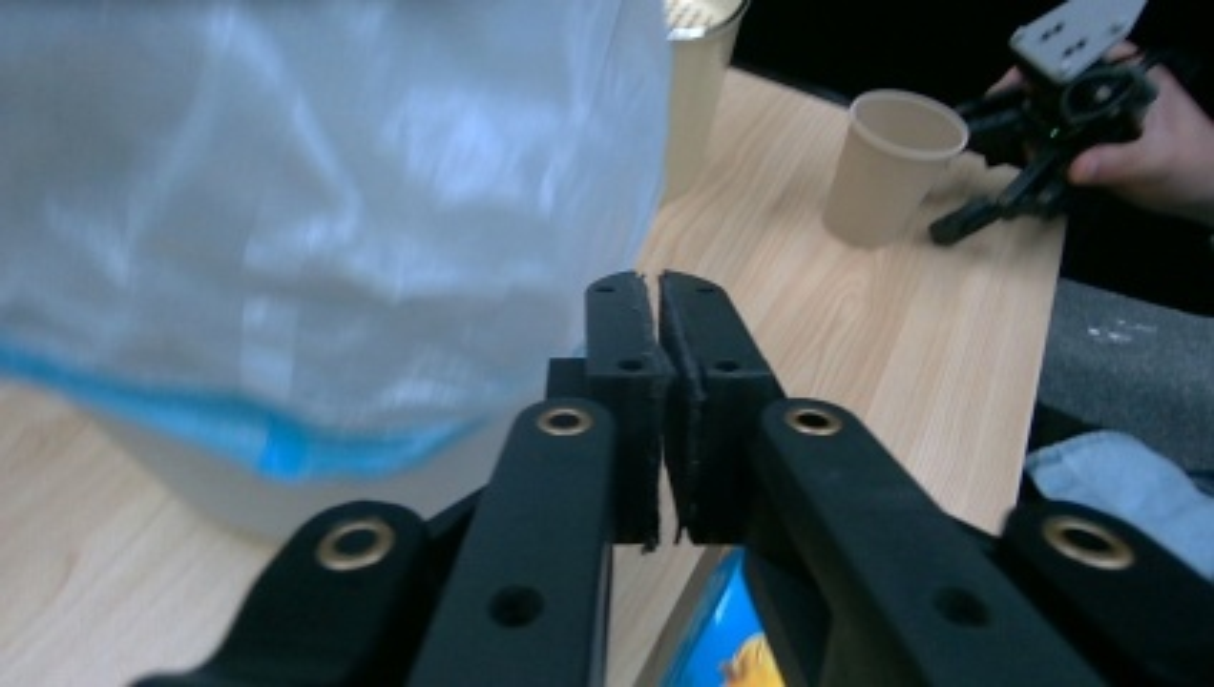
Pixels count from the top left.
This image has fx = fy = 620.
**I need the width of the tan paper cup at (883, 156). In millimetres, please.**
59 millimetres

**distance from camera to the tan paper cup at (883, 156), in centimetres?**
37.6 centimetres

